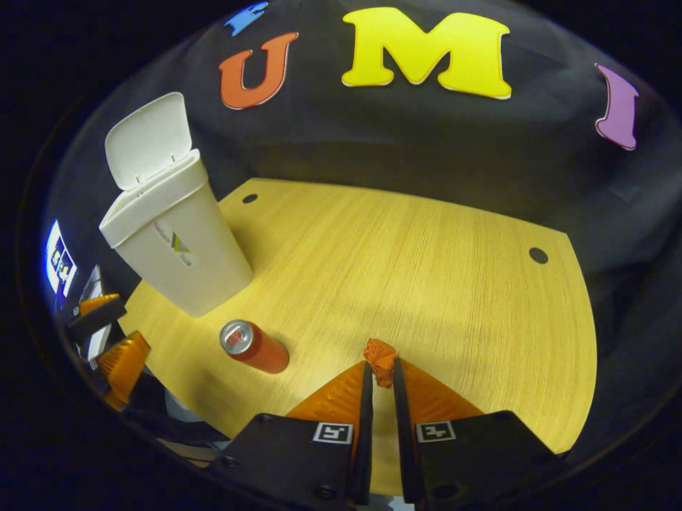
The estimated depth of the can at (253, 345) from the camera is 231 millimeters.
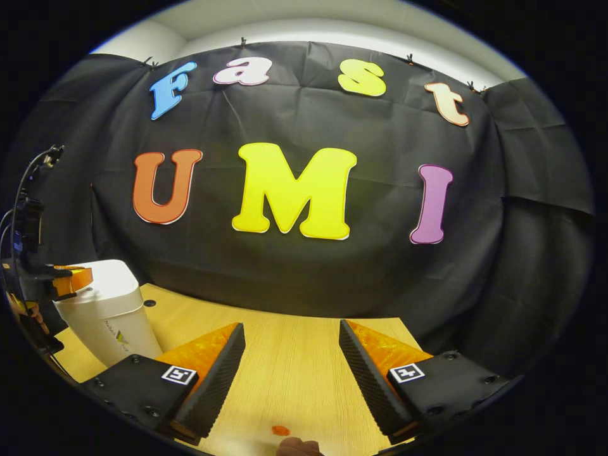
The estimated depth of the wooden table at (292, 373) from the camera is 389 millimeters.
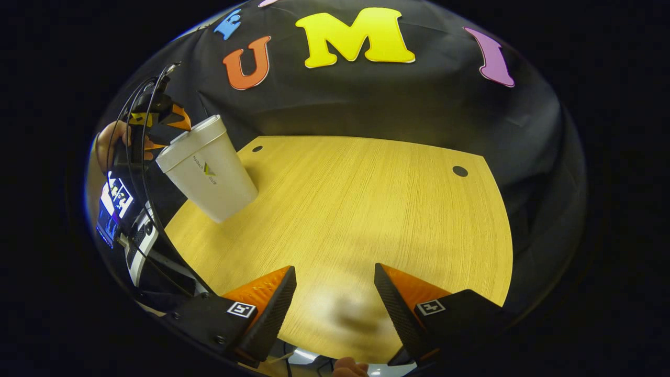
The estimated depth of the desk at (366, 209) from the camera is 385 millimeters.
